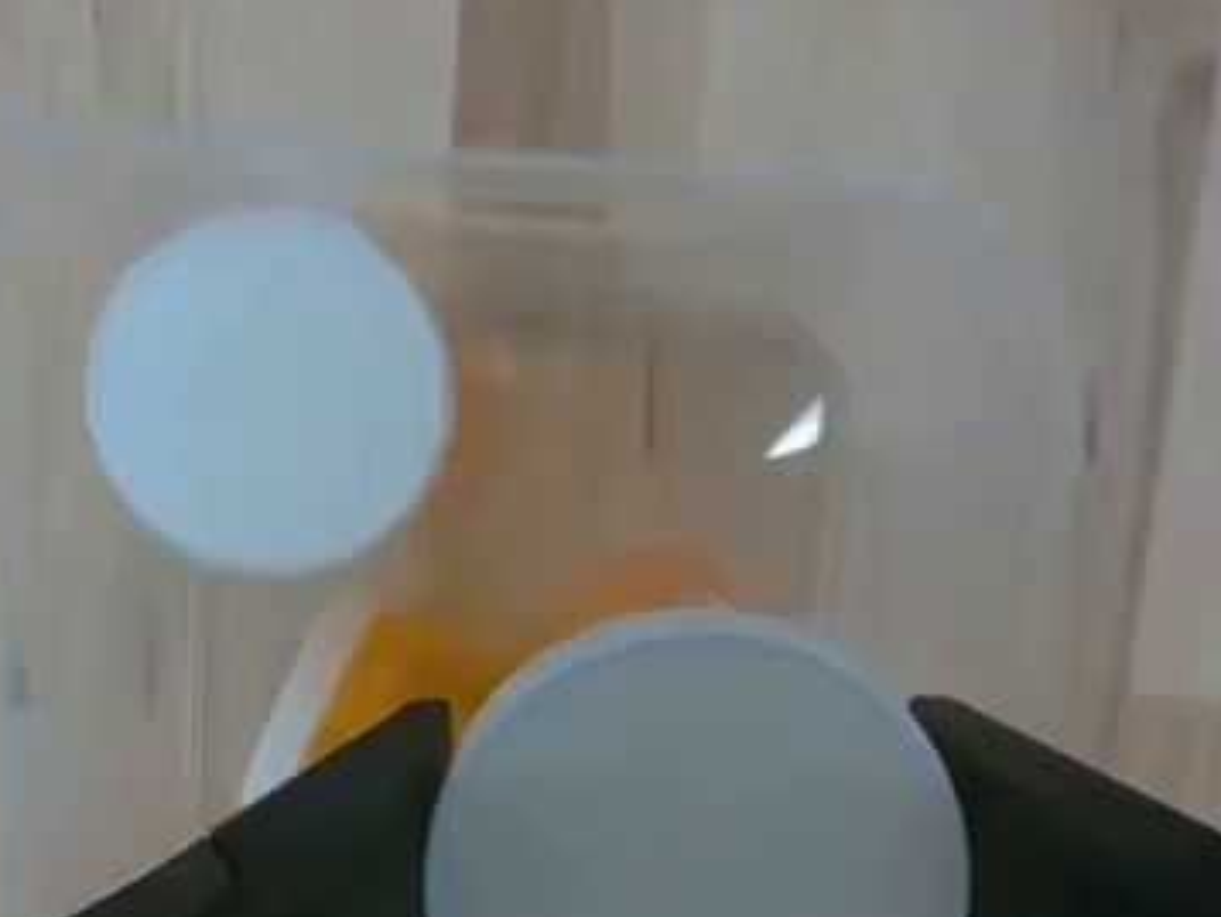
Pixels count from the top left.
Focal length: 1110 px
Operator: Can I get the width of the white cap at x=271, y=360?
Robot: 4.6 cm
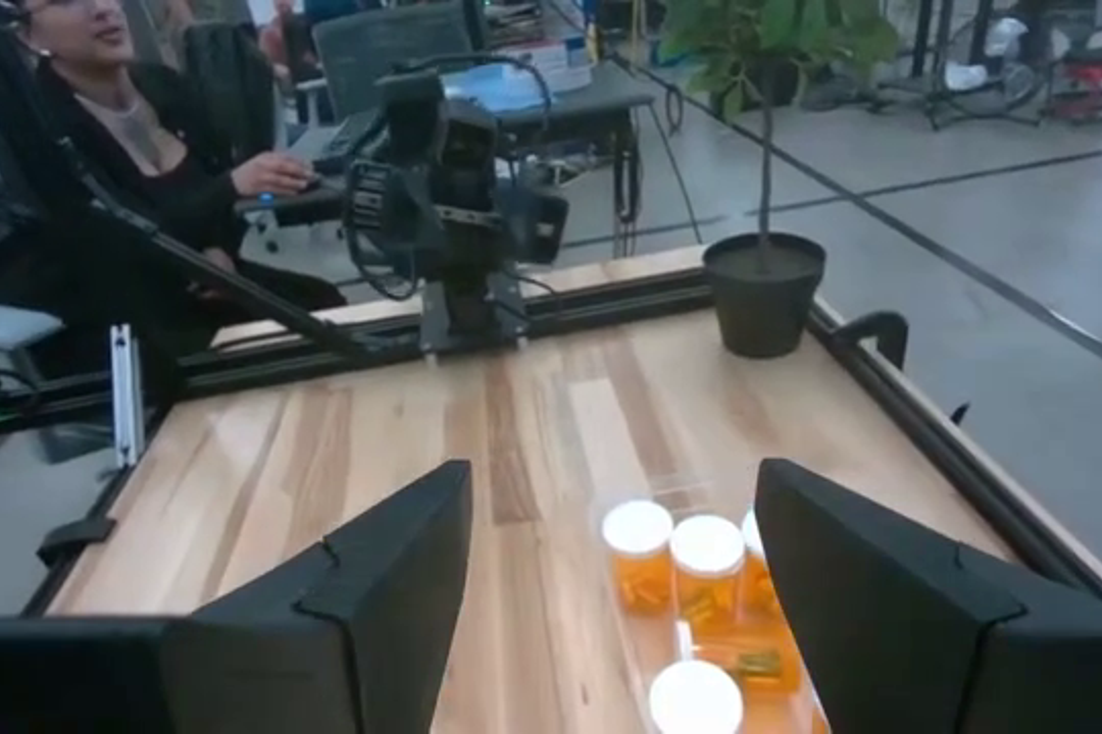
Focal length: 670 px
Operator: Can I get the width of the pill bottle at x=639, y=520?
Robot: 3.6 cm
